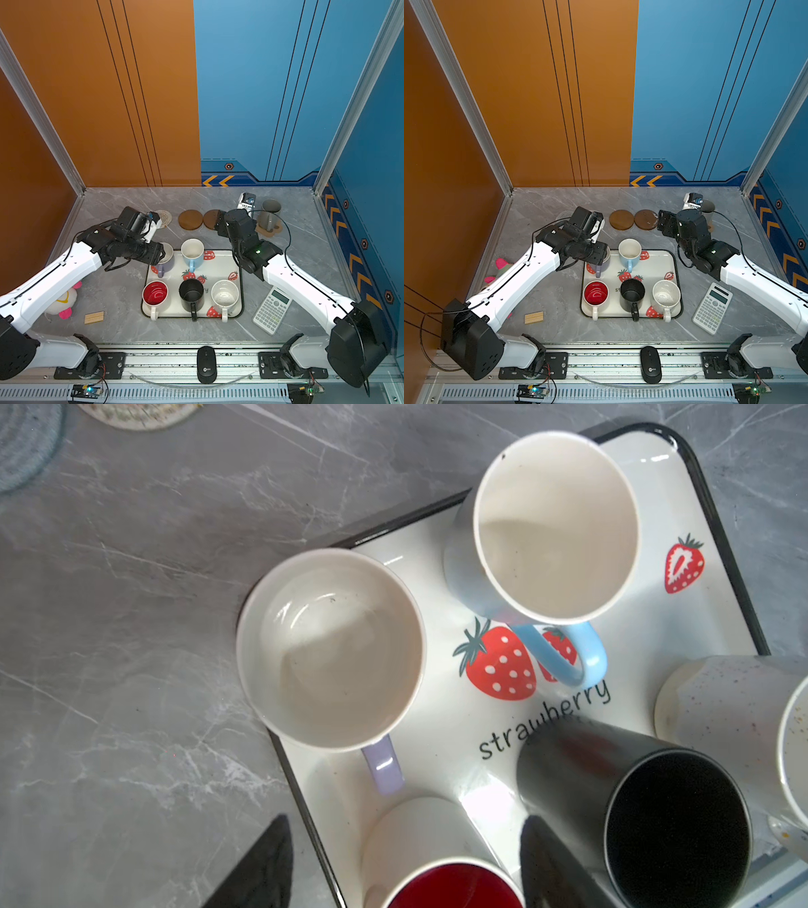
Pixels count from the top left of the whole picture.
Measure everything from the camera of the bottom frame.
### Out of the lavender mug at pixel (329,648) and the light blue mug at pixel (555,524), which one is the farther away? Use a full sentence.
Between the lavender mug at pixel (329,648) and the light blue mug at pixel (555,524), the object deeper in the scene is the lavender mug.

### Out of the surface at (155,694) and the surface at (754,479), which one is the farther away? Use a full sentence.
Between the surface at (155,694) and the surface at (754,479), the object deeper in the scene is the surface at (754,479).

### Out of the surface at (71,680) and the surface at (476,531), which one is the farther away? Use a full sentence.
Between the surface at (71,680) and the surface at (476,531), the object deeper in the scene is the surface at (71,680).

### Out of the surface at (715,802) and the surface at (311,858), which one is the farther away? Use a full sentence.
Between the surface at (715,802) and the surface at (311,858), the object deeper in the scene is the surface at (311,858).

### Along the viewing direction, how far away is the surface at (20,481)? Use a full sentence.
Relative to the camera, the surface at (20,481) sits at a depth of 0.233 m.

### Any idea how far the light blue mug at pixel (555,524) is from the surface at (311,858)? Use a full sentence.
The distance separating the light blue mug at pixel (555,524) and the surface at (311,858) is roughly 0.255 m.

